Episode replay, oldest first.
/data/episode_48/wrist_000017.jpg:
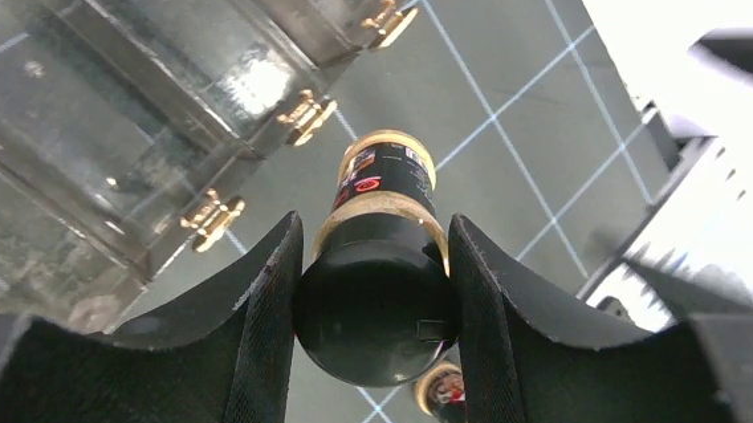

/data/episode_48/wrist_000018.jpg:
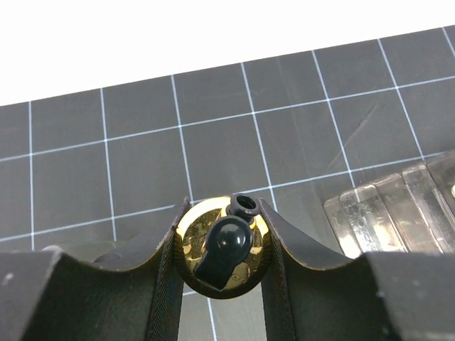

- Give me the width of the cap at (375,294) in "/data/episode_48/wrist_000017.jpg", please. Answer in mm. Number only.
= 38
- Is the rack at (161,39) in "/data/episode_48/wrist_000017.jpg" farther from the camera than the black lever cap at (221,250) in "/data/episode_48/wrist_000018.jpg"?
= yes
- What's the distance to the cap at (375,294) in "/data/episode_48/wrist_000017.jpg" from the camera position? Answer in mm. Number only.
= 116
